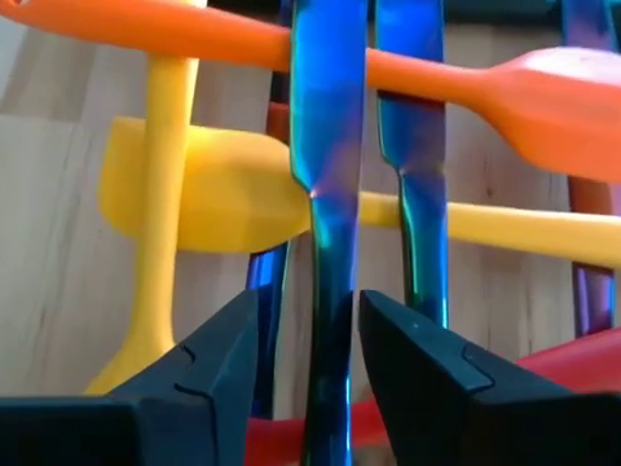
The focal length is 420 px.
The alignment correction needed for the orange spatula seen at column 553, row 105 in the gripper frame is 6.9 cm right and 4.8 cm up.
In the wrist camera view, aligning the jaws with the iridescent blue utensil seen at column 325, row 194 takes a move of 0.3 cm right and 2.7 cm up.
Measured at the fingertips, my distance to the yellow spatula seen at column 202, row 181 is 4.7 cm.
